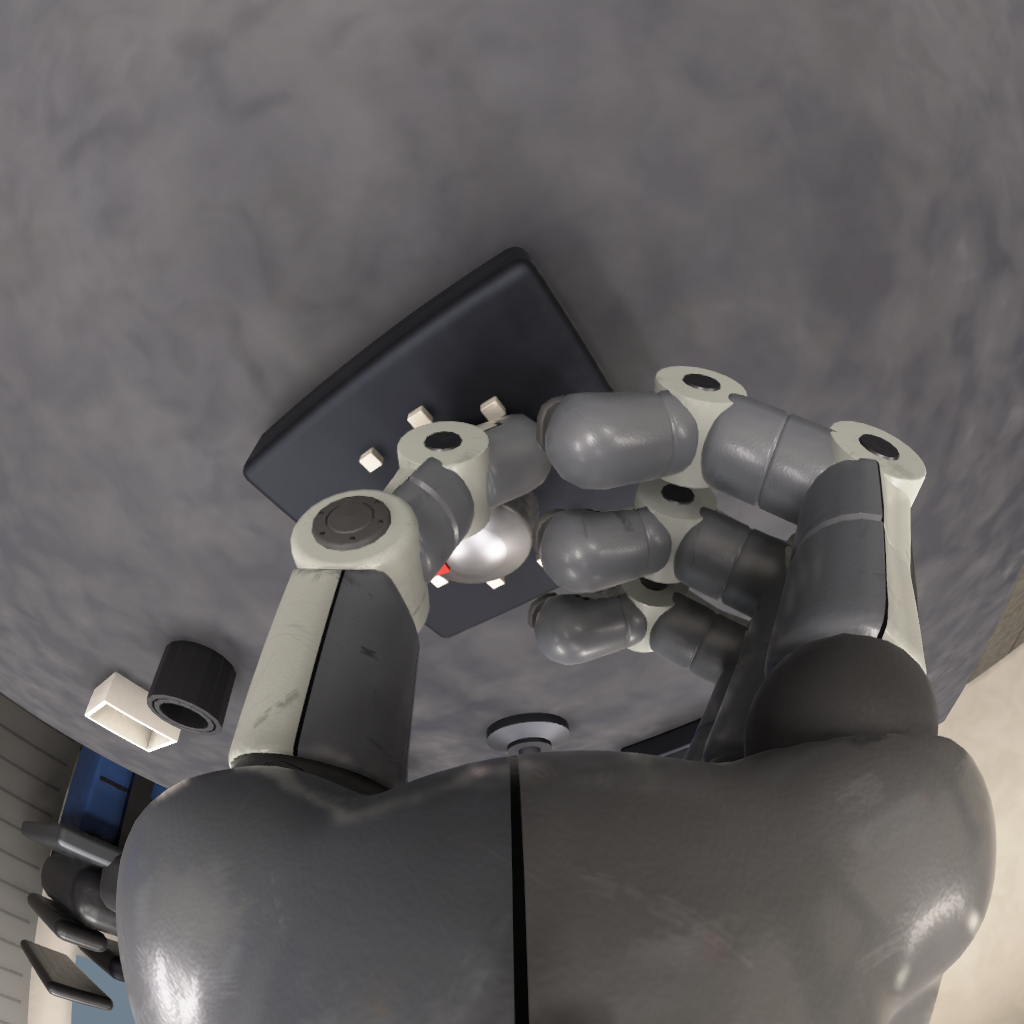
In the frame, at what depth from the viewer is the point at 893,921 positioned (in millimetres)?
20

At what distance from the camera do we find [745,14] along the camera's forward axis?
0.093 metres

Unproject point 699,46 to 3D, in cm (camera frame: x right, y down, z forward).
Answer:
(6.2, -15.3, 10.4)

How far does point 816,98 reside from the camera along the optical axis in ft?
0.366

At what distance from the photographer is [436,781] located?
0.037 m

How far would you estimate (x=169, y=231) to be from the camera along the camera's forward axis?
13.0 cm

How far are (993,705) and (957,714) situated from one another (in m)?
0.420

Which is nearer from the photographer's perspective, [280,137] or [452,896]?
[452,896]

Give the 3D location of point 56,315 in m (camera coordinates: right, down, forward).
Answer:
(-0.195, -0.084, 0.137)

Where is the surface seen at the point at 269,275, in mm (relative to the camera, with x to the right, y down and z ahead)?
(-86, -84, 148)

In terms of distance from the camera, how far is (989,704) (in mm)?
2949

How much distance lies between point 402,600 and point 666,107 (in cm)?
16.9

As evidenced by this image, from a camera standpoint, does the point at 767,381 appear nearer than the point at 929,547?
Yes

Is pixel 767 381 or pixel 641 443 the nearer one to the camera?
pixel 641 443

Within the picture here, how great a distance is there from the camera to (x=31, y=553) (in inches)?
8.63

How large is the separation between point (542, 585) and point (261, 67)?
0.231 meters

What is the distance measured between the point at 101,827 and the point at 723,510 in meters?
2.486

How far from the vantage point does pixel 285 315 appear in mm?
159

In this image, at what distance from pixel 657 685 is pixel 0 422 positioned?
0.463m

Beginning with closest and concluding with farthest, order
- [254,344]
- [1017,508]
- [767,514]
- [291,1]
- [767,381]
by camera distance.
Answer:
[291,1] → [254,344] → [767,381] → [767,514] → [1017,508]

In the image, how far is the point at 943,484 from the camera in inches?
9.48

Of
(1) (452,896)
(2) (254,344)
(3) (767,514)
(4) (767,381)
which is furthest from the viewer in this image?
(3) (767,514)

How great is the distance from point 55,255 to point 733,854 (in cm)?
25.5
